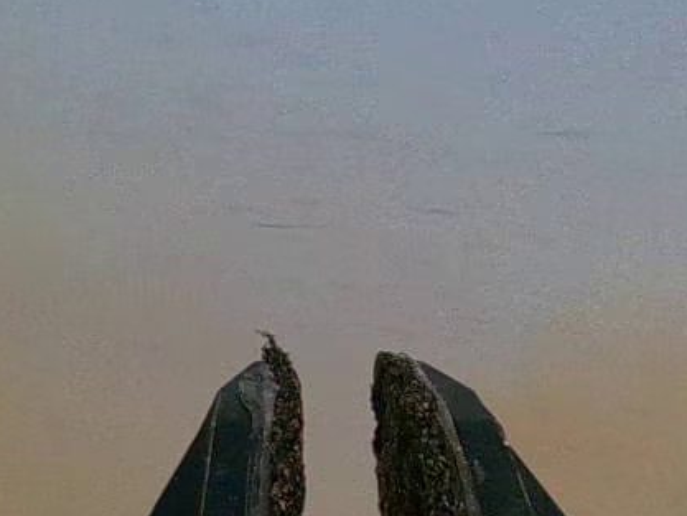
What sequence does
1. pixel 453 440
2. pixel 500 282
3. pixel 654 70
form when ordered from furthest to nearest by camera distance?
pixel 500 282 > pixel 654 70 > pixel 453 440

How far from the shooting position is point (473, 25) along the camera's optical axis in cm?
20.5

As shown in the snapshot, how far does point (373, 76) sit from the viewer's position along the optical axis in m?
0.229

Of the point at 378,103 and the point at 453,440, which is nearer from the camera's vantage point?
the point at 453,440

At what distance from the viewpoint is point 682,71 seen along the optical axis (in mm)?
192

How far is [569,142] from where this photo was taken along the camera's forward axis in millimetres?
213

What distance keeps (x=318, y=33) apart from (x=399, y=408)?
166 mm

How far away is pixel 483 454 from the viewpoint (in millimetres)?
83

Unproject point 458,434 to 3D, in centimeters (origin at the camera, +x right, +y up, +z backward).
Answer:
(1.4, -2.2, -8.5)

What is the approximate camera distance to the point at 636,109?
0.201m

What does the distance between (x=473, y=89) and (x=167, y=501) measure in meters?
0.171

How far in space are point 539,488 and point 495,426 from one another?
0.033 feet

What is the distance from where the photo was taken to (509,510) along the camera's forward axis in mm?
75

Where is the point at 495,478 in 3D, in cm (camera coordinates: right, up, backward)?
(1.7, -2.6, -7.9)

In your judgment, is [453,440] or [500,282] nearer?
[453,440]

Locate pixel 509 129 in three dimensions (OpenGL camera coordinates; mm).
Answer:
(50, 39, -218)

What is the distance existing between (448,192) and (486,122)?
0.093 feet

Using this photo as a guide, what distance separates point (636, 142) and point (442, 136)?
2.25 inches

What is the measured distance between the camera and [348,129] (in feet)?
0.800

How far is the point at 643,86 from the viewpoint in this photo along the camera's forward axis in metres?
0.197

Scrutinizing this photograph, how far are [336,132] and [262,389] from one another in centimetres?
16.7

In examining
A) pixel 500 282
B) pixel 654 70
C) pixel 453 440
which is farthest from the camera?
pixel 500 282
